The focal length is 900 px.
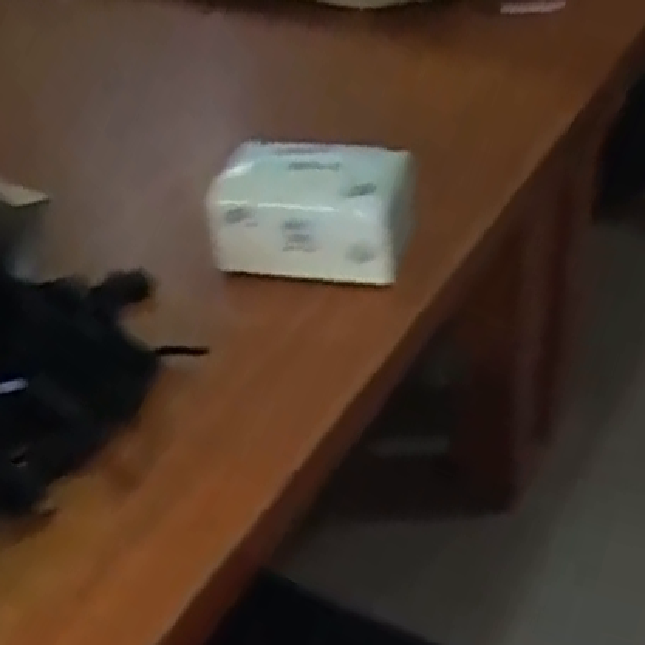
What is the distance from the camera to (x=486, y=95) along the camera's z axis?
3.022 feet

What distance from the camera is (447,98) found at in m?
0.974

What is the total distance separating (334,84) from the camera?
110.1 centimetres

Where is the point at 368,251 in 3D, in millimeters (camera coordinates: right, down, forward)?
(32, -49, 626)

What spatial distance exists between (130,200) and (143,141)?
0.298 ft

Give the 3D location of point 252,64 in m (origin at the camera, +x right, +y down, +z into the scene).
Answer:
(-0.090, -0.334, 1.164)

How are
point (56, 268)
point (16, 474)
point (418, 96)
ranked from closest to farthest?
point (16, 474)
point (418, 96)
point (56, 268)

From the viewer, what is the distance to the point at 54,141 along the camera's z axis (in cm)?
130.1

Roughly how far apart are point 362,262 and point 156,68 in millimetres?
699

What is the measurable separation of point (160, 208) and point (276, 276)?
693 millimetres

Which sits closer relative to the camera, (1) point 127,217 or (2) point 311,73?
(2) point 311,73

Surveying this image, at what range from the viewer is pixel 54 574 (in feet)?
1.588

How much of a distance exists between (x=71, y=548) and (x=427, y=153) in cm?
72.3

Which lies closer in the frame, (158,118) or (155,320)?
(155,320)

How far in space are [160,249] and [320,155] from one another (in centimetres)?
73.6

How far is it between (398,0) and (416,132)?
5.76 inches

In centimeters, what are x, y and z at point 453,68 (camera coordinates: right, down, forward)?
(13.7, -26.6, 95.0)

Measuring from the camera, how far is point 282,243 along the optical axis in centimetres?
64.4

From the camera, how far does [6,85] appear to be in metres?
1.268

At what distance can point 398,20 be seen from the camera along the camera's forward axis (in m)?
1.013

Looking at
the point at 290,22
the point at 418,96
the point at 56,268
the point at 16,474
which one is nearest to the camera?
the point at 16,474

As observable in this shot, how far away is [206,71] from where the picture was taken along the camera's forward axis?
119.4cm

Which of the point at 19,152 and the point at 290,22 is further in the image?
the point at 19,152
